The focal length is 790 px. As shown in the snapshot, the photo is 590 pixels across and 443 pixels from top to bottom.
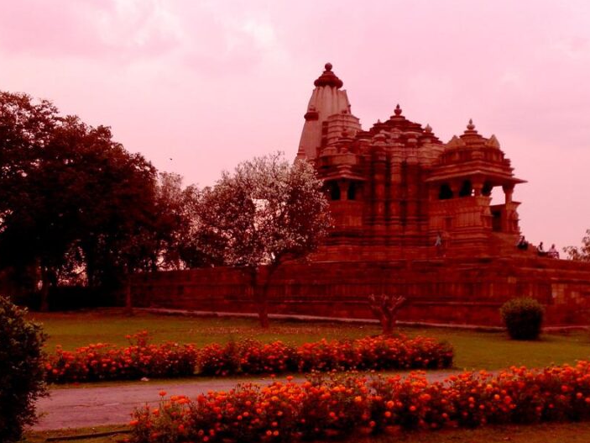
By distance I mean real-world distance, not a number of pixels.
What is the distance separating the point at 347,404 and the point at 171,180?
41213 millimetres

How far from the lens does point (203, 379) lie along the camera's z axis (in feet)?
40.5

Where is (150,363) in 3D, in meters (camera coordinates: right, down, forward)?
(-2.24, 2.20, 12.54)

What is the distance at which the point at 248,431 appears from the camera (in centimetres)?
731

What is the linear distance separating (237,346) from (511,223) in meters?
25.1

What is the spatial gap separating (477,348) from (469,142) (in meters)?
18.6

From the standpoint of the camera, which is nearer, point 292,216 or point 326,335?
point 326,335

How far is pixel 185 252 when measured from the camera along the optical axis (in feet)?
151

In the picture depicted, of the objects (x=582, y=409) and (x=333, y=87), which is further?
(x=333, y=87)

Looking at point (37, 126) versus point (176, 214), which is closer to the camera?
point (37, 126)

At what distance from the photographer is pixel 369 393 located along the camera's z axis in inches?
323

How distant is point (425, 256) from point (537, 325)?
13338 mm

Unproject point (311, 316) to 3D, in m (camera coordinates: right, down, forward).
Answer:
(0.64, 3.56, 29.85)

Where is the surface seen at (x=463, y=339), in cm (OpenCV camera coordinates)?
(451, 314, 2099)

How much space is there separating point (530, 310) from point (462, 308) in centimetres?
449

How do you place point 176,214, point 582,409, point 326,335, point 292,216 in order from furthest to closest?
1. point 176,214
2. point 292,216
3. point 326,335
4. point 582,409

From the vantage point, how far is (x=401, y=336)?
48.9ft

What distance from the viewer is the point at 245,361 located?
503 inches

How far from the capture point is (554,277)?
25.0m

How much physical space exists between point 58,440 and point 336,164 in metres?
30.6

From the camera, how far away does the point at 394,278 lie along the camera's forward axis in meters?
27.7

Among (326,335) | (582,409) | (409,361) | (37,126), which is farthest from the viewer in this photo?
(37,126)

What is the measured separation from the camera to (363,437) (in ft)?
25.5
